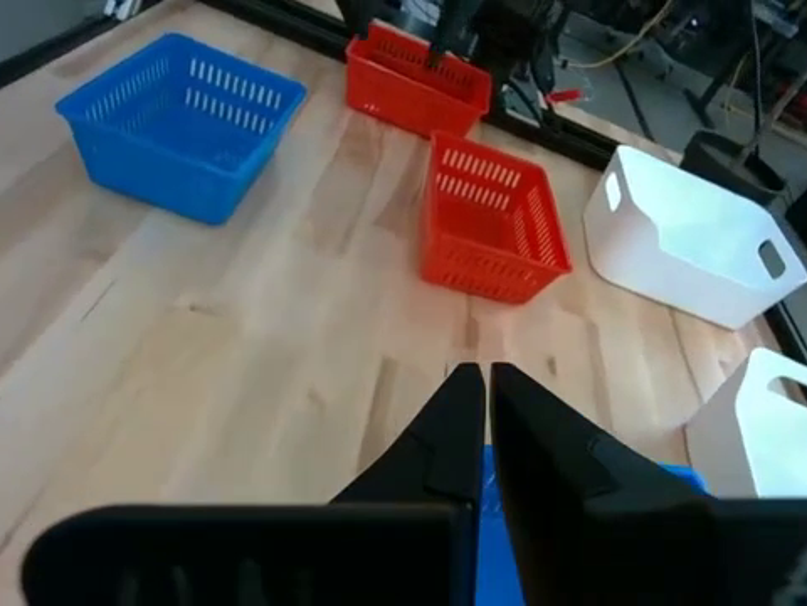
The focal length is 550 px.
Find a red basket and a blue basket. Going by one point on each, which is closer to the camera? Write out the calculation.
Red basket: at (495, 255), depth ≈ 40.6 cm
Blue basket: at (177, 118), depth ≈ 45.2 cm
Depths: 40.6 < 45.2
Closer: red basket
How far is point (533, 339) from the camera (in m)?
0.43
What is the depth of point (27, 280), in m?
0.30
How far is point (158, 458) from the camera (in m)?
0.26
